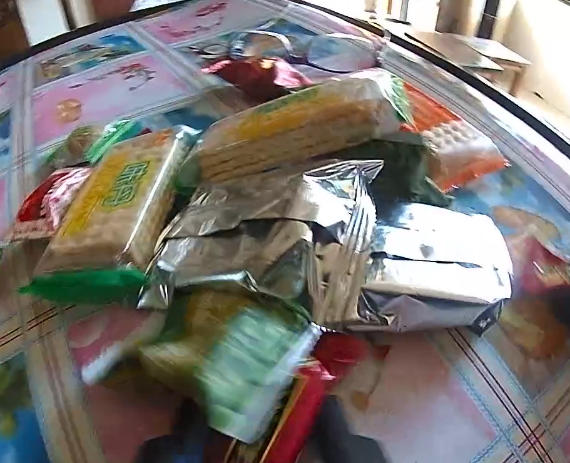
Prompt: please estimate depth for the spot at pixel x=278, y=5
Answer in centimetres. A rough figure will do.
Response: Looks like 42 cm.

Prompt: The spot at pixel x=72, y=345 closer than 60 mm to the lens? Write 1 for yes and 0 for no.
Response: 0

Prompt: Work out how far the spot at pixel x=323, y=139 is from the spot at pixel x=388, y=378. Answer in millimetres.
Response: Somewhere around 97 mm.

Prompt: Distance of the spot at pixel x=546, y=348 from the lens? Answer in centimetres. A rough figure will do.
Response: Roughly 14 cm.

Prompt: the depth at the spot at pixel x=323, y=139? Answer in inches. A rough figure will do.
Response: It's roughly 6 in from the lens.

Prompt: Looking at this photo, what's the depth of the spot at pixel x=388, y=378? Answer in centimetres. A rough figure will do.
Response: About 13 cm.

